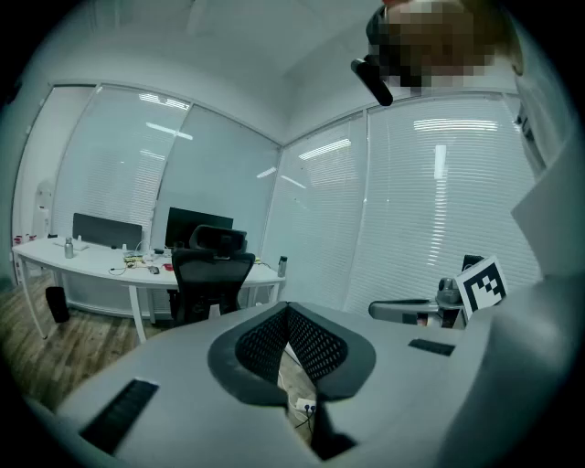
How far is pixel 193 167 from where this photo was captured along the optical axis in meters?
1.159

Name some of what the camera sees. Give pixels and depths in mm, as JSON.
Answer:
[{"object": "office chair", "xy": [213, 272], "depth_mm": 795}]

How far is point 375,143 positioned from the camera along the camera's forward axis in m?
0.849

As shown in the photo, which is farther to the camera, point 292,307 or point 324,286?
point 324,286

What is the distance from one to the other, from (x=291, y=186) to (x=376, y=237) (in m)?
1.068

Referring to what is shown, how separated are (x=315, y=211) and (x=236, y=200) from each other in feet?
3.006

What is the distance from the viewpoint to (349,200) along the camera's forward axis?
98.1cm

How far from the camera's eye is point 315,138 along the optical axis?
4.397 feet

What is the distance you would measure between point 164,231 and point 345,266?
5.374ft

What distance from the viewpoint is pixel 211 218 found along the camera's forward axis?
1.234 m

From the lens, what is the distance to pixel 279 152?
5.863ft

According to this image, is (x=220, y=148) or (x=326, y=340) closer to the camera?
(x=326, y=340)

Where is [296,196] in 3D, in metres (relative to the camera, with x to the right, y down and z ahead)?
(0.073, -0.409, 1.426)

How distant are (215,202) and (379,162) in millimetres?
1556

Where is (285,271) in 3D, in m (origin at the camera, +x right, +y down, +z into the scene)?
(-0.043, 0.390, 1.400)

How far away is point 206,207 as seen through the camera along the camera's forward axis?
1302 millimetres

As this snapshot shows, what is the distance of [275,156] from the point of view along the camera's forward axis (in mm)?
1758

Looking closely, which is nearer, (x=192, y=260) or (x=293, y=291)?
(x=192, y=260)
